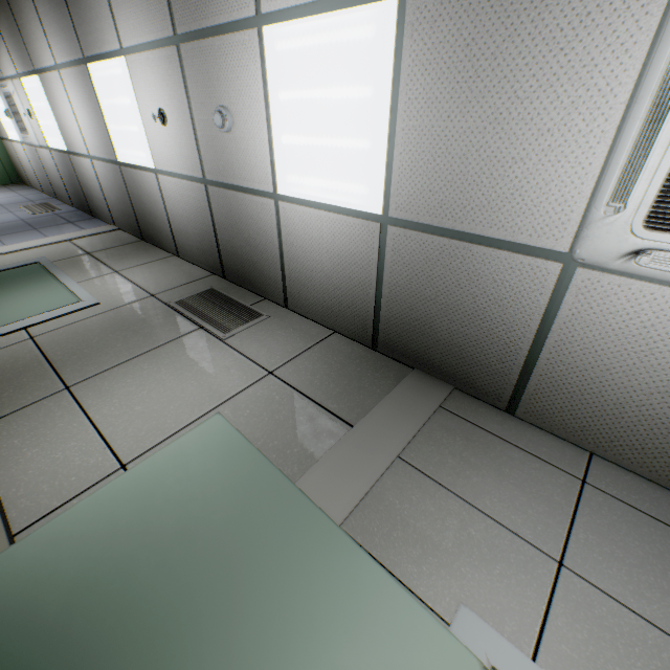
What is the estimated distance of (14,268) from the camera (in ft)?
13.0

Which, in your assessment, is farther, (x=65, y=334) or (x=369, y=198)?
(x=65, y=334)

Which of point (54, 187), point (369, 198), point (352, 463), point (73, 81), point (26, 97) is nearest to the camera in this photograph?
point (352, 463)

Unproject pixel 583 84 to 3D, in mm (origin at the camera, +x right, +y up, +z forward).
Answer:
(918, 926, 1237)

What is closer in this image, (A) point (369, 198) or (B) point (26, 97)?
(A) point (369, 198)

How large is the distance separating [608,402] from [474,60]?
1688mm

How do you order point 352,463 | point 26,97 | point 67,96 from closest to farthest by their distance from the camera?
1. point 352,463
2. point 67,96
3. point 26,97

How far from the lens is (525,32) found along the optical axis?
128 centimetres

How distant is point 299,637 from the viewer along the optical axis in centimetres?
107

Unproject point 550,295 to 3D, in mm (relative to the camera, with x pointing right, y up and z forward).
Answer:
(1035, 189, 1612)

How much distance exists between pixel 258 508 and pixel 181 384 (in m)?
1.23

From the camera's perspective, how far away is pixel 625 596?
4.22 ft

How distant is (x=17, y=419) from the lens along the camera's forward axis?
6.69ft

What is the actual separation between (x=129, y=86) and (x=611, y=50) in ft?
12.9

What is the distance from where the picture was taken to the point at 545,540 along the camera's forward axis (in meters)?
1.45

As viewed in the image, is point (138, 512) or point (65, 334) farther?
point (65, 334)

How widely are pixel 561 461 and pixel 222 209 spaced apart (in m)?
3.22

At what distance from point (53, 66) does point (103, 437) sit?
5.20 m

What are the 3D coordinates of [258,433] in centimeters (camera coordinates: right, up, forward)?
(-45, -57, 194)

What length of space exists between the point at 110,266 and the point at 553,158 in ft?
14.6

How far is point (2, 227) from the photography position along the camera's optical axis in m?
5.35

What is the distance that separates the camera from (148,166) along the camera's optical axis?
375 centimetres

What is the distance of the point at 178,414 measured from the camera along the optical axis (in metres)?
2.07
